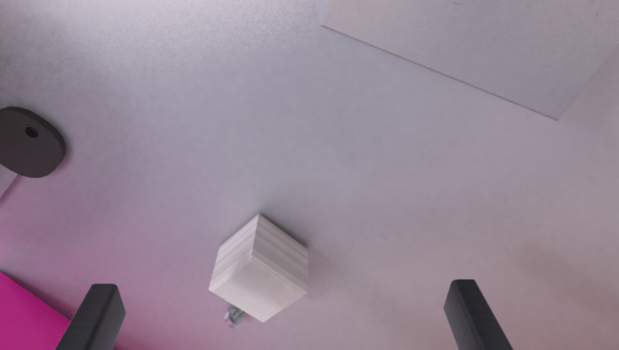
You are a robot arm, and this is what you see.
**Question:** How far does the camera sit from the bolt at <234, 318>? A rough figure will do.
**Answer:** The camera is 183 millimetres from the bolt at <234, 318>.

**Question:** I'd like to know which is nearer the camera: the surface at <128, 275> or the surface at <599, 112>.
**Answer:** The closer one is the surface at <599, 112>.

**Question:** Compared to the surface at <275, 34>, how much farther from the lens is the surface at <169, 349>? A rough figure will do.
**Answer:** Just about 83 millimetres.

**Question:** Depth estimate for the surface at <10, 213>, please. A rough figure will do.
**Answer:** About 159 millimetres from the camera.

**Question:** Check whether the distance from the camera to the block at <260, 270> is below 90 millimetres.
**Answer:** No.

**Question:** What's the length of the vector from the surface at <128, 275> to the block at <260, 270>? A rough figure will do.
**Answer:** It comes to 70 millimetres.

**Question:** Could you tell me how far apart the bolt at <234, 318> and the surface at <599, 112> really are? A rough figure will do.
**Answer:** approx 155 millimetres

